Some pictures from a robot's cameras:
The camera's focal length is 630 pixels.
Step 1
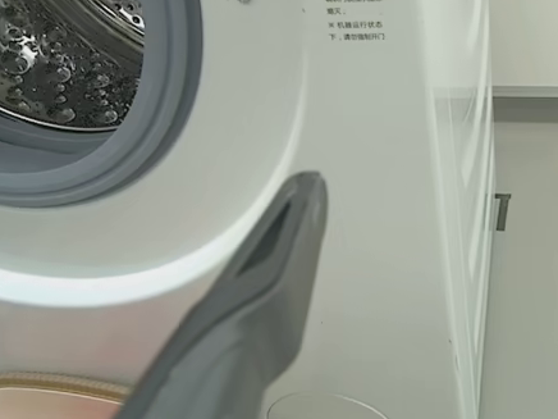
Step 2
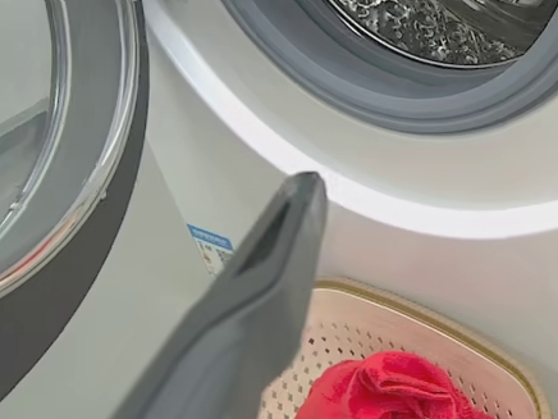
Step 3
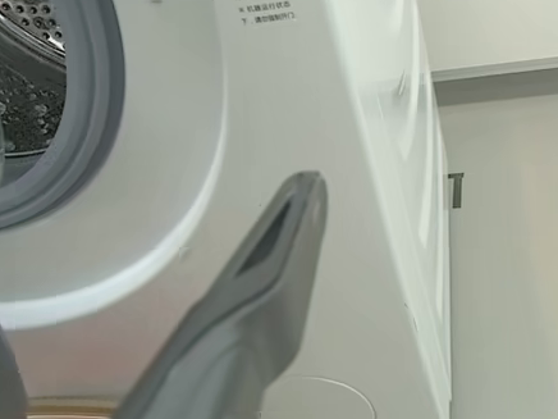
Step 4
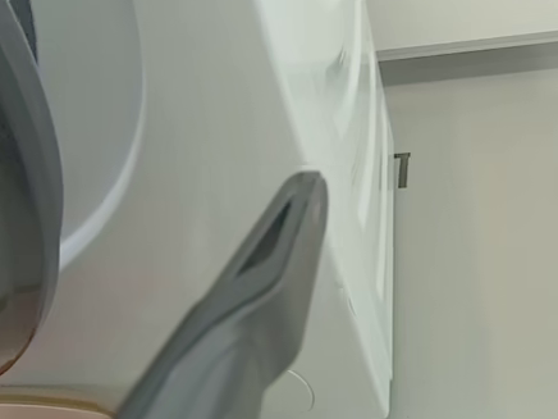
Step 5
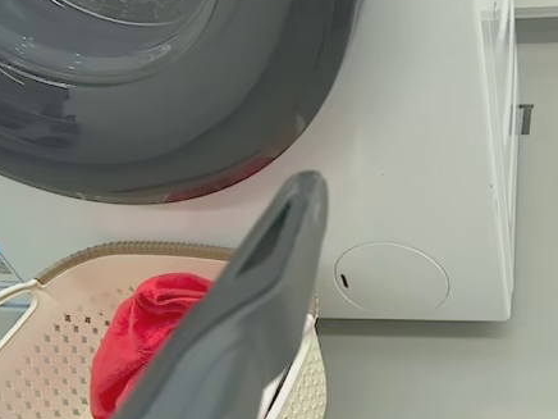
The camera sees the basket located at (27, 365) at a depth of 59.9 cm.
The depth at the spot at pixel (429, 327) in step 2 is 47.1 cm.
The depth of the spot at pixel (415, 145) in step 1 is 32.1 cm.
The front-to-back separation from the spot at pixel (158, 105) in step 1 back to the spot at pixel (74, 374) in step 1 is 16.7 cm.
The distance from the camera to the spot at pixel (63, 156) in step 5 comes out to 52.4 cm.
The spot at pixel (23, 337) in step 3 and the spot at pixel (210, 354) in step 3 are 46.7 cm apart.
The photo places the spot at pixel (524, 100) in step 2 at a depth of 33.8 cm.
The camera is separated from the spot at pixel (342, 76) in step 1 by 31.0 cm.
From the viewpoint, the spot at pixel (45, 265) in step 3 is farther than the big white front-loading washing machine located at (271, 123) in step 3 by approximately 12.3 cm.
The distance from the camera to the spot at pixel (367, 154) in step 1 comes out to 33.4 cm.
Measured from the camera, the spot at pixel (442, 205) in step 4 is 76.7 cm away.
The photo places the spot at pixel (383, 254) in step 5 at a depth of 54.4 cm.
